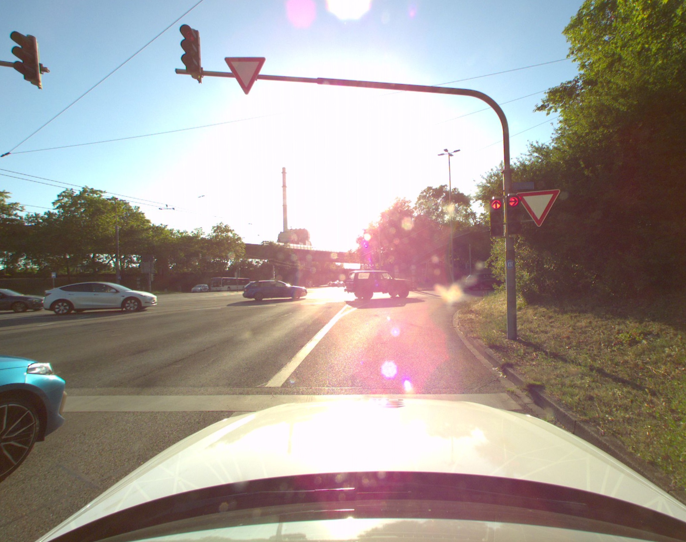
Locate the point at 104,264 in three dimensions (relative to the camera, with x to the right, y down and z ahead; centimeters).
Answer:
(-4034, -111, 5953)

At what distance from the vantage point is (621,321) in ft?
19.0

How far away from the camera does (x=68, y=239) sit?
56.2 metres

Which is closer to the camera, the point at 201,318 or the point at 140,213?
the point at 201,318

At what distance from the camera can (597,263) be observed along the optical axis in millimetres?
7369

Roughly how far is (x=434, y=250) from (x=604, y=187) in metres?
53.6

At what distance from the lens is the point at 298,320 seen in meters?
11.8

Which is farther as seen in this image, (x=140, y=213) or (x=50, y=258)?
(x=140, y=213)

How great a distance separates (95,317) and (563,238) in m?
18.8

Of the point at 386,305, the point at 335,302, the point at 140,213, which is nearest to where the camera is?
the point at 386,305

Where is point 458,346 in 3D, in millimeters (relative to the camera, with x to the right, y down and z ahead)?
(2568, 1640, 6829)

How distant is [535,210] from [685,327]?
3.14m

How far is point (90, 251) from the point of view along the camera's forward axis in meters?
57.5

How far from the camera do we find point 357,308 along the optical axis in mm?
15768

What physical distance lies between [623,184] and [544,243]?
231 cm

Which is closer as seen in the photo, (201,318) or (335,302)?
(201,318)

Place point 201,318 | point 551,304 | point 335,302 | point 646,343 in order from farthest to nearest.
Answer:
point 335,302, point 201,318, point 551,304, point 646,343

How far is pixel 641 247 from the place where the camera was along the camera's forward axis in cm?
623

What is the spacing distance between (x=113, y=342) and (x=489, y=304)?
41.4ft

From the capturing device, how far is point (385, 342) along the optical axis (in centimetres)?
738

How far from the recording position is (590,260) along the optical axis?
25.5 feet

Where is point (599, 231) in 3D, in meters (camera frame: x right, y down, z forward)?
(6.47, -0.98, 7.55)

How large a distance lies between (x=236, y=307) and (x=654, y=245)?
17.5 meters
